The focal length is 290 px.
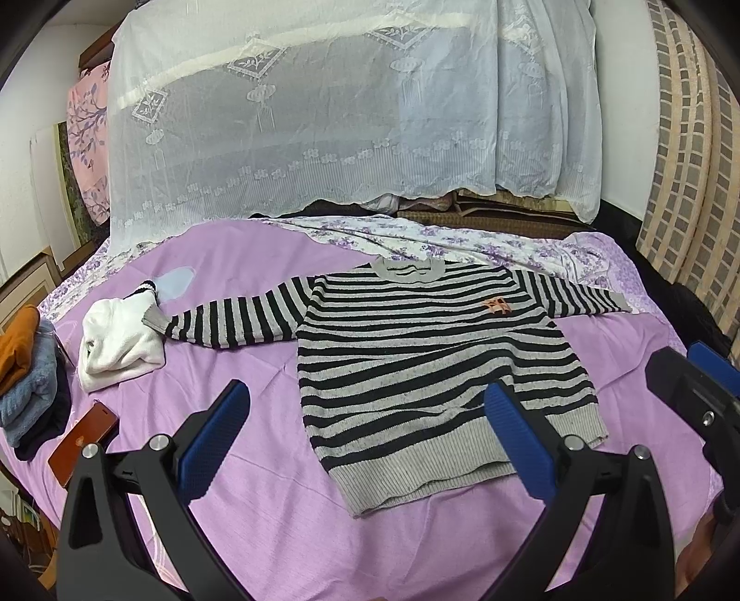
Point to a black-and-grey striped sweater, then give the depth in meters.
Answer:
[416,361], 0.370 meters

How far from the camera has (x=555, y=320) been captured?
457 millimetres

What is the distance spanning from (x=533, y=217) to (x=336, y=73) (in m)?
0.778

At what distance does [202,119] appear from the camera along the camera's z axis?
69.9cm

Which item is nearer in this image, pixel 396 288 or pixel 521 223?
pixel 396 288

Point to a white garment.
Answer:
[120, 342]

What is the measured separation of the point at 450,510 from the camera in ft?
0.662

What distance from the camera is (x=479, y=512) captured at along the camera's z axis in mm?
197

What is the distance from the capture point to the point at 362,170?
0.819 m

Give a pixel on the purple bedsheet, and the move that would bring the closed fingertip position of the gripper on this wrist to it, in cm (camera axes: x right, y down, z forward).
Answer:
(259, 379), offset (-14.7, 7.0, 23.4)

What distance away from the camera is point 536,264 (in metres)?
0.582

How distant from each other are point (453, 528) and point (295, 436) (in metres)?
0.200

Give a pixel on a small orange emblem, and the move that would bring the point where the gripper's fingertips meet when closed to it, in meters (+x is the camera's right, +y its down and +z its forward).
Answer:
[497, 305], offset (0.238, -0.032, 0.343)

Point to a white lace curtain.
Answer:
(324, 116)

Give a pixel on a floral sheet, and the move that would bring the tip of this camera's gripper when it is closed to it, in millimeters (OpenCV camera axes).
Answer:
(440, 241), offset (184, -192, 545)

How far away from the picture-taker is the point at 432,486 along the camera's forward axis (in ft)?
0.689

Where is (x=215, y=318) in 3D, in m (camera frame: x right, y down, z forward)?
(-0.259, 0.025, 0.442)

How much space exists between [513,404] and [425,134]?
32.63 inches

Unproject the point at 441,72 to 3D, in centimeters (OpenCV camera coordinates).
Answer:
(21.8, -66.9, 59.3)

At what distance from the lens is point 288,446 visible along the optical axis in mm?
285

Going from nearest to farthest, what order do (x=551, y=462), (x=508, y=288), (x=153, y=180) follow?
(x=551, y=462) → (x=508, y=288) → (x=153, y=180)

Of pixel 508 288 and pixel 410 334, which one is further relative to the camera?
pixel 508 288

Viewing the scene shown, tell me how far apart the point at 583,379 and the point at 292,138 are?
95.4 cm
